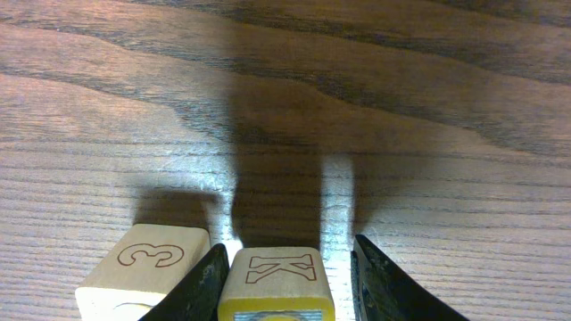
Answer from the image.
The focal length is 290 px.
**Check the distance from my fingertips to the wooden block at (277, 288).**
Measured from the fingertips, the wooden block at (277, 288) is 1.5 cm away.

